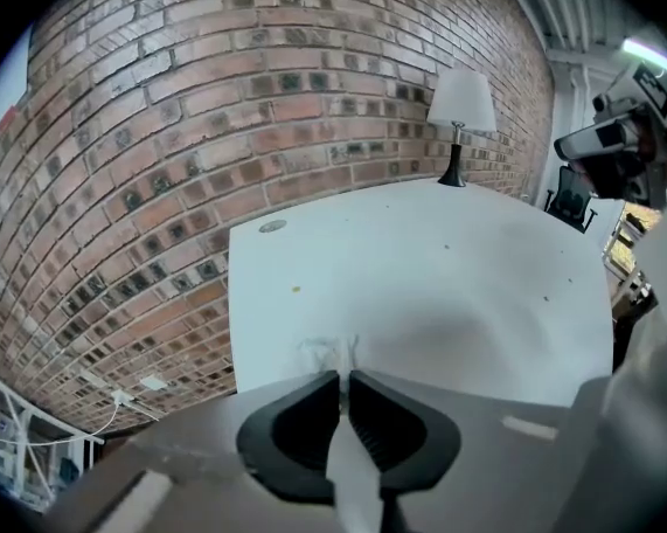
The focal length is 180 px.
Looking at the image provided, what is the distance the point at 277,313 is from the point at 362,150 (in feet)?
1.603

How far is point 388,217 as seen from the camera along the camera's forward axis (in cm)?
31.5

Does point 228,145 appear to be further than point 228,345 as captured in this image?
No

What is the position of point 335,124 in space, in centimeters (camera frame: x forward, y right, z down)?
(38.5, 0.4, -35.7)

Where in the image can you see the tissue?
[337,352]

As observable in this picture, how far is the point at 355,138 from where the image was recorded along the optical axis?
425mm

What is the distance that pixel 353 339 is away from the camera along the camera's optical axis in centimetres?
13.7

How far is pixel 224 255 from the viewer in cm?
41.8

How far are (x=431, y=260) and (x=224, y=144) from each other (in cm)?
44.3

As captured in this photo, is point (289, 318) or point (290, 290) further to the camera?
point (290, 290)

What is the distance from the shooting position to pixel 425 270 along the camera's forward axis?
0.189m

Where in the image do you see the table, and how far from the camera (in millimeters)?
(428, 270), 188 millimeters

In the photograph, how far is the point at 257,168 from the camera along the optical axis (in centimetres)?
36.5

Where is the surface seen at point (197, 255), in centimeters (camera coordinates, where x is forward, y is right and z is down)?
(38.4, -33.9, -3.4)

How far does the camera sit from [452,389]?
8.9 cm

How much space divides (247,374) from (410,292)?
0.165m

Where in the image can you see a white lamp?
[460,119]

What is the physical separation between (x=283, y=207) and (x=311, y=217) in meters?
0.124

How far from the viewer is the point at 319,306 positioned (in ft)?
0.547
